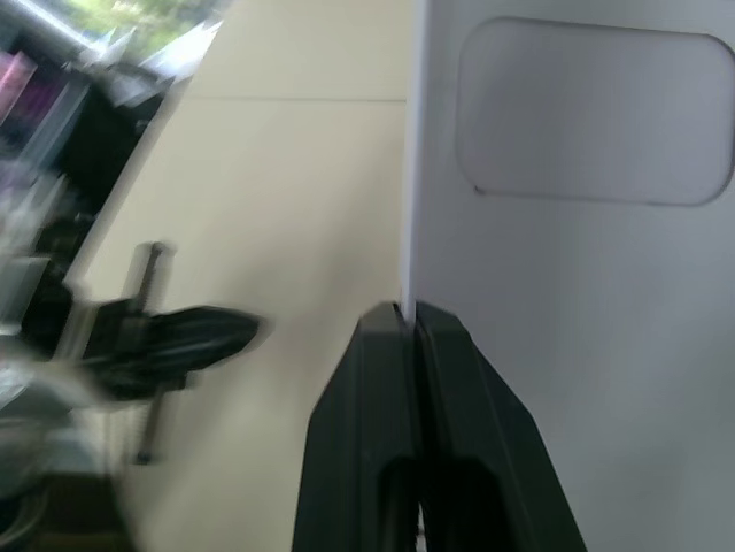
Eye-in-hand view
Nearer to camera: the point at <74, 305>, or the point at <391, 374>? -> Comparing how far the point at <74, 305> and the point at <391, 374> are from the camera, the nearer is the point at <391, 374>.
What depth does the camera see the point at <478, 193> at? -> The camera sees the point at <478, 193> at a depth of 11.8 cm.
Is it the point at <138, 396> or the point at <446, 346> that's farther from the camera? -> Checking the point at <138, 396> against the point at <446, 346>, the farther from the camera turns out to be the point at <138, 396>.
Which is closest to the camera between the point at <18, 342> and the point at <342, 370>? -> For the point at <18, 342> versus the point at <342, 370>, closer to the camera is the point at <342, 370>.
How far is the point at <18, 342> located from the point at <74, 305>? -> The distance separating the point at <18, 342> and the point at <74, 305> is roughly 3.0 cm.
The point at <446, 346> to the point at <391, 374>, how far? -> The vector from the point at <446, 346> to the point at <391, 374> has a length of 1.1 cm.
